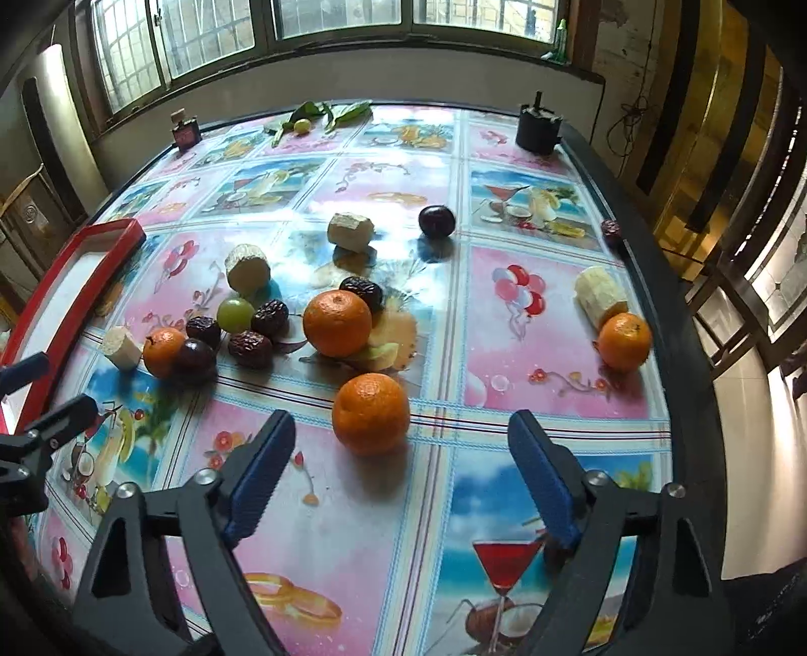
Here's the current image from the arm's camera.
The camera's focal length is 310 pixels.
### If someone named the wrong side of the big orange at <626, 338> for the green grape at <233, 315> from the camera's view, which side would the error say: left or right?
right

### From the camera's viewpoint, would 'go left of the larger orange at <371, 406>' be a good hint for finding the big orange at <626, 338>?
no

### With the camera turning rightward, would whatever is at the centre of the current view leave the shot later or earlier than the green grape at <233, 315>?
later

